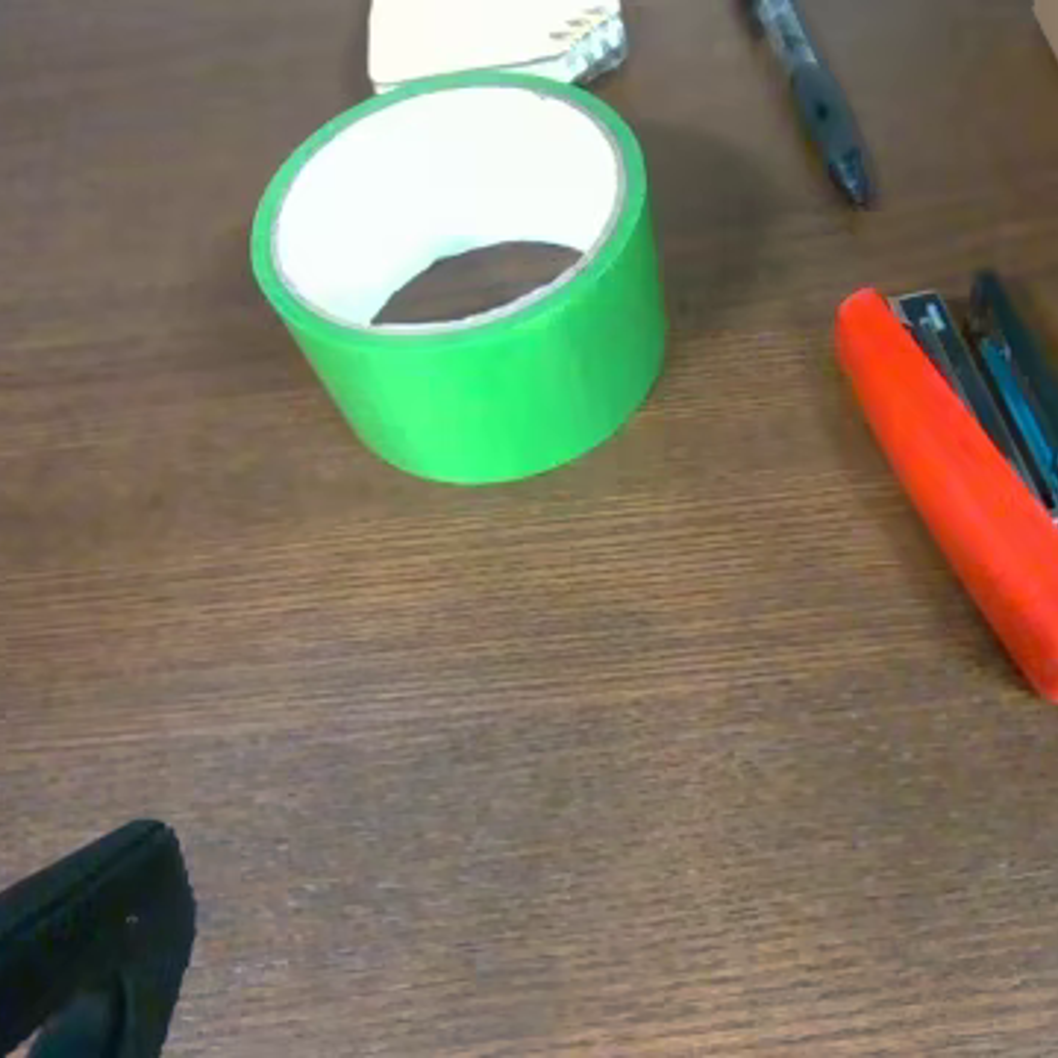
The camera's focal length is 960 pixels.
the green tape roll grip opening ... 8 centimetres
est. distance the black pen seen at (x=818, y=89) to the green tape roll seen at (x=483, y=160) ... 11 centimetres
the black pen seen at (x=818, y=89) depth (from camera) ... 28 centimetres
